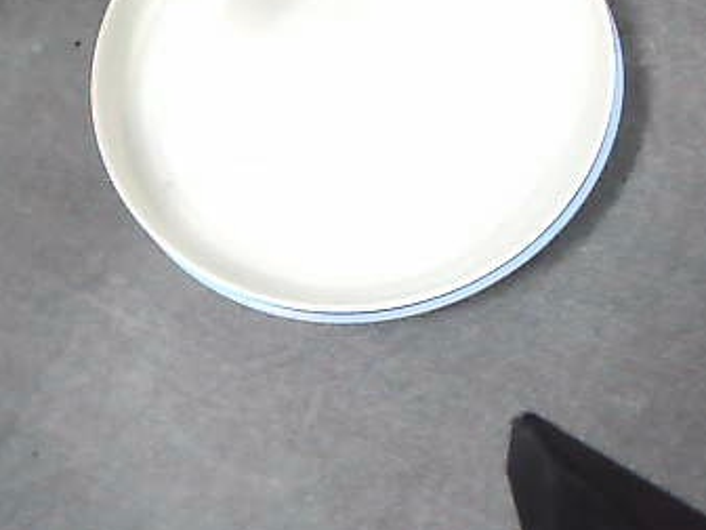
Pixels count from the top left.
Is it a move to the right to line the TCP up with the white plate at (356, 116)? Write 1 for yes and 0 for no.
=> 1
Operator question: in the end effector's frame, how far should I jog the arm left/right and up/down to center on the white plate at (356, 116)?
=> Right 2.3 inches, down 1.2 inches.
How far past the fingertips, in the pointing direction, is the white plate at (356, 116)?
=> Approximately 10.9 inches.
